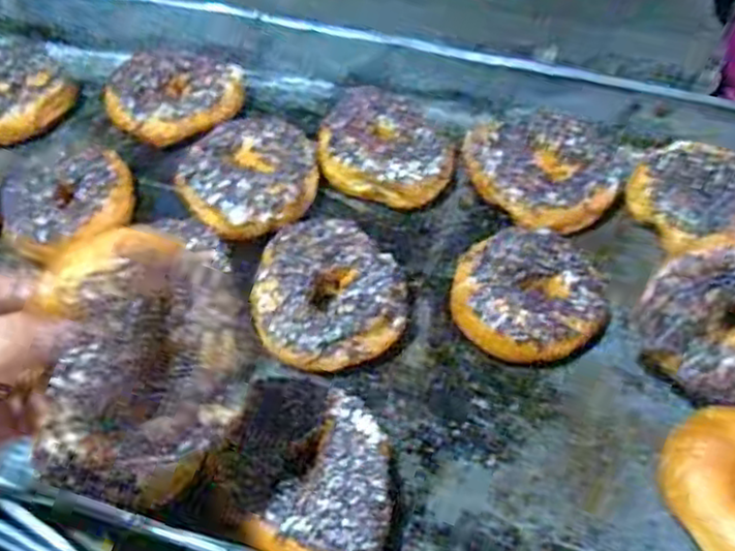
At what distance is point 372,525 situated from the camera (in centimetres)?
37.3

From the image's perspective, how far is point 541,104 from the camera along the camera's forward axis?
0.573 m

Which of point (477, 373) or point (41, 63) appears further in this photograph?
point (41, 63)

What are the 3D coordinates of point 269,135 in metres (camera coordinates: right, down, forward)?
(-0.071, -0.097, 0.509)

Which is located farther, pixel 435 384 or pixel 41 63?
pixel 41 63

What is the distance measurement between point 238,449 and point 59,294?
17.5 cm

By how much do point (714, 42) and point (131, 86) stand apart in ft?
3.927

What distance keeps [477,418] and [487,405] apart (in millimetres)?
11

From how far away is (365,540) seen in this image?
0.370 m

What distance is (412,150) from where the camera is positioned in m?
0.521

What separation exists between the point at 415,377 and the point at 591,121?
0.245m

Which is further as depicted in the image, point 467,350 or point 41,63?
point 41,63

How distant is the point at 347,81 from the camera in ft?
1.988

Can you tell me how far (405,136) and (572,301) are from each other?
16.3 centimetres

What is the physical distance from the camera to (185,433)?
0.300 meters

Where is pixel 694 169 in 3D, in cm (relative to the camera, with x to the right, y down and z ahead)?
(22.5, -7.4, 55.4)

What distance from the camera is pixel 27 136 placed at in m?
0.541

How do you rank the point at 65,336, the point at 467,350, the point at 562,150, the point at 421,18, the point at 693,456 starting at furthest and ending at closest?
the point at 421,18
the point at 562,150
the point at 467,350
the point at 693,456
the point at 65,336

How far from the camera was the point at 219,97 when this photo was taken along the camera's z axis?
0.543 meters

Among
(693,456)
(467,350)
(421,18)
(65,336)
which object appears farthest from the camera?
(421,18)

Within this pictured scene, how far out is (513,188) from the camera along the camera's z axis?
53.1cm

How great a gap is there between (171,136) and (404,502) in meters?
0.311

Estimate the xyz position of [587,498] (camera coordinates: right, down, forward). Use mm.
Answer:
(124, 130, 442)
